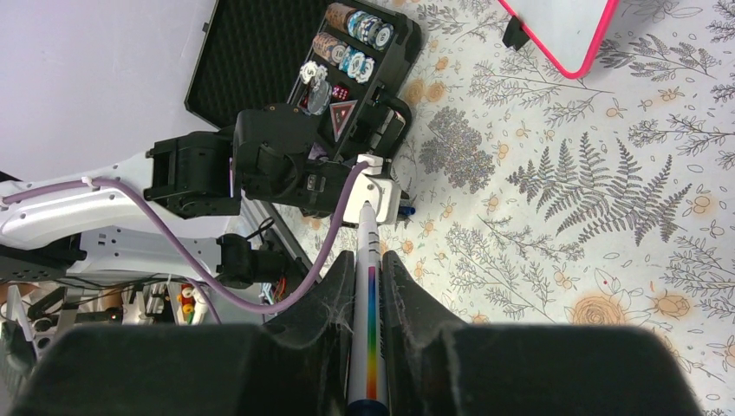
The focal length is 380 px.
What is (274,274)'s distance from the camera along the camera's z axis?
70.6cm

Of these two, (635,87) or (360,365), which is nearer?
(360,365)

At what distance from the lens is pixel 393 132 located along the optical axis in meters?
0.527

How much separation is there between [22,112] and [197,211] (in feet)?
1.806

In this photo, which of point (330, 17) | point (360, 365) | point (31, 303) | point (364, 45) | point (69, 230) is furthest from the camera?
point (31, 303)

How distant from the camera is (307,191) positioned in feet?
1.332

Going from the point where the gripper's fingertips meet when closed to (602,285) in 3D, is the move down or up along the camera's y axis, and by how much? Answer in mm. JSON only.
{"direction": "down", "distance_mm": 47}

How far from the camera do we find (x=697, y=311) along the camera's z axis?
11.02 inches

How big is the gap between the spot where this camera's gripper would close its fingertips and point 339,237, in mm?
475

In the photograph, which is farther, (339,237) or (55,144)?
(55,144)

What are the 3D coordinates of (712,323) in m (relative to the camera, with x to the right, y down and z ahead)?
(0.251, 0.082, 0.273)

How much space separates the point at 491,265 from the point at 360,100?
0.295 metres

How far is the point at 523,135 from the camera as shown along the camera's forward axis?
15.92 inches

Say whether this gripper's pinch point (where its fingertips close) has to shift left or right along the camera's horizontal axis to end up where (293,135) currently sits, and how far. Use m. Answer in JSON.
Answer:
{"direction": "left", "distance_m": 0.068}

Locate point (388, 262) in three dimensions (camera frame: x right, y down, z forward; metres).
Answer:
(0.006, 0.017, 0.128)

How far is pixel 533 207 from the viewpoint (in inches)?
15.18

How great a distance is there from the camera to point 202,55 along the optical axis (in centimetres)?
72.1

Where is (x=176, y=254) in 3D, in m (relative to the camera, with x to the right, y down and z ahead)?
(-0.289, 0.063, 0.554)

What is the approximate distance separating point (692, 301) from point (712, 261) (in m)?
0.033

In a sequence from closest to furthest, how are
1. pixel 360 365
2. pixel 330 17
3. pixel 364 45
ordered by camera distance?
pixel 360 365 < pixel 364 45 < pixel 330 17

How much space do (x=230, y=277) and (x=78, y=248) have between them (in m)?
0.224

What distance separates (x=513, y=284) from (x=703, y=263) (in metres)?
0.154

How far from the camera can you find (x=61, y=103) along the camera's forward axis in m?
0.675

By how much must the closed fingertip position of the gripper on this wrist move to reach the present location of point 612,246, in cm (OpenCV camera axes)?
(21.3, 1.2, 17.8)

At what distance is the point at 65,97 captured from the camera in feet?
2.208

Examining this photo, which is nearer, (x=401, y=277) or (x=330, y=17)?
(x=401, y=277)

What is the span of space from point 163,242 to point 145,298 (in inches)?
39.60
